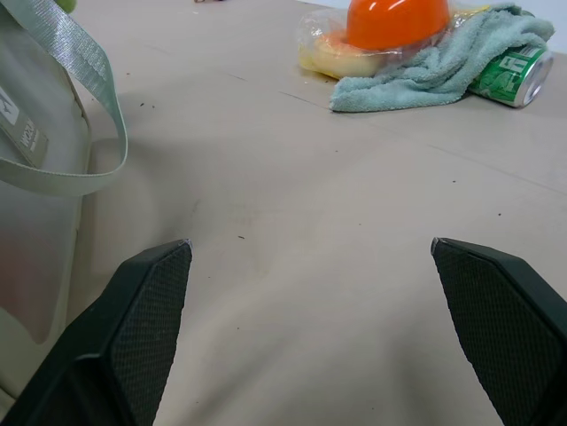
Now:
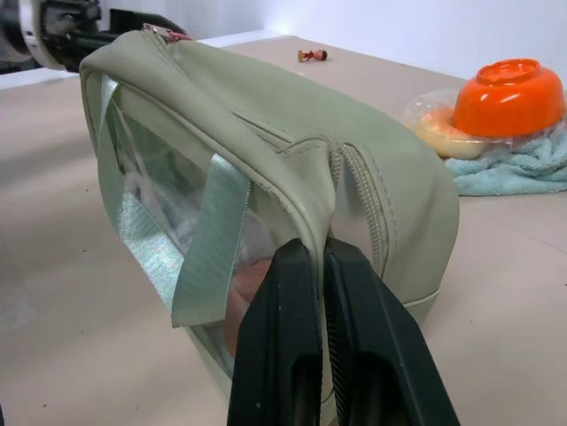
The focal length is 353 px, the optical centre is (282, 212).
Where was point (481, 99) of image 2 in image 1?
[370, 9]
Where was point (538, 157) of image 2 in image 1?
[427, 67]
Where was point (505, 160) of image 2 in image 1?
[399, 75]
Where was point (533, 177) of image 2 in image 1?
[426, 90]
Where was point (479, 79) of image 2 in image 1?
out of view
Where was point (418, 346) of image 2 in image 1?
on the gripper
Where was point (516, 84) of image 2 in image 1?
out of view
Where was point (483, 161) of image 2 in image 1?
[377, 78]
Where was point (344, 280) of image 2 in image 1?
on the gripper
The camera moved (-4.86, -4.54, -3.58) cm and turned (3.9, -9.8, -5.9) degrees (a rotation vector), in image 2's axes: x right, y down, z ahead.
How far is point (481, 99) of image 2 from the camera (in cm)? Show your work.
Match in image 1: (370, 9)
Lens distortion: small
Without the rotation = (370, 9) rotated by (-3.9, 9.8, 5.9) degrees = (453, 41)
Parallax in y = 41 − 99 = -58 px
Pixels from centre = 41 − 212 = -171 px
Depth = (focal length × move down − pixels from centre × move ahead) / parallax = (353 × (-4.54) − (-171) × (-3.58)) / (-58) = (-1602.62 − 612.18) / (-58) = -2214.8 / (-58) = 38.2 cm
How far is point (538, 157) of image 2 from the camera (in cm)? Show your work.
Match in image 1: (427, 67)
Lens distortion: small
Without the rotation = (427, 67) rotated by (-3.9, 9.8, 5.9) degrees = (513, 102)
Parallax in y = 102 − 157 = -55 px
Pixels from centre = 102 − 212 = -110 px
Depth = (focal length × move down − pixels from centre × move ahead) / parallax = (353 × (-4.54) − (-110) × (-3.58)) / (-55) = (-1602.62 − 393.8) / (-55) = -1996.42 / (-55) = 36.3 cm
